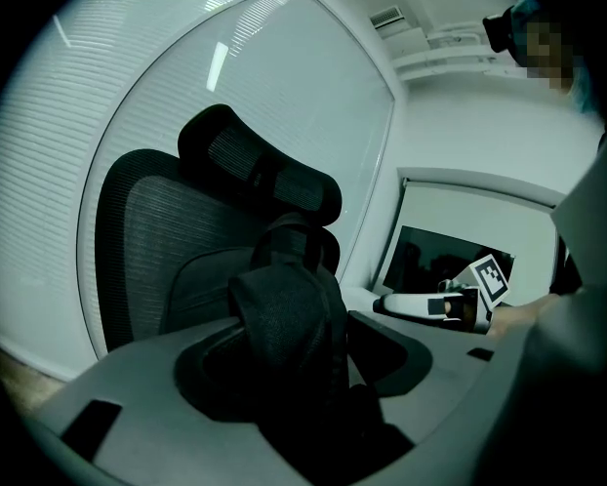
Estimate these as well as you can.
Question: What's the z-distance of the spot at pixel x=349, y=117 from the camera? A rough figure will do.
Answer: 64 centimeters.

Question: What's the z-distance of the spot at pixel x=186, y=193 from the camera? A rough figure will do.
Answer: 21 centimeters.

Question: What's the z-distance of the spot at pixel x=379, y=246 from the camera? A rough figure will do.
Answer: 114 centimeters.

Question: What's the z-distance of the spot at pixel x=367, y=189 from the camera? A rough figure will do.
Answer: 88 centimeters.

